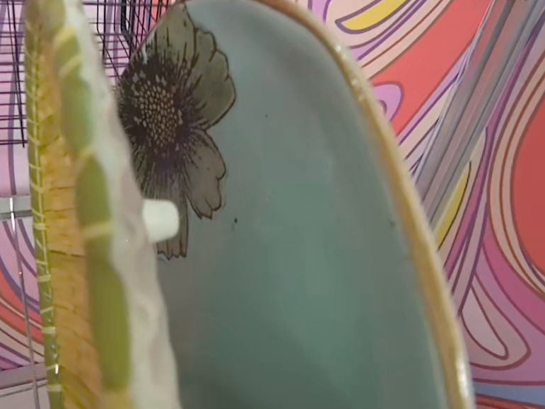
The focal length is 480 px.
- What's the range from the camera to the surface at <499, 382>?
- The surface at <499, 382> lies at roughly 64.5 centimetres from the camera.
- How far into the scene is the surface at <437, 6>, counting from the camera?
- The surface at <437, 6> lies at roughly 53.3 centimetres from the camera.
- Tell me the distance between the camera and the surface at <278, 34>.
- From the viewpoint of this photo, the surface at <278, 34> is 11.1 centimetres away.
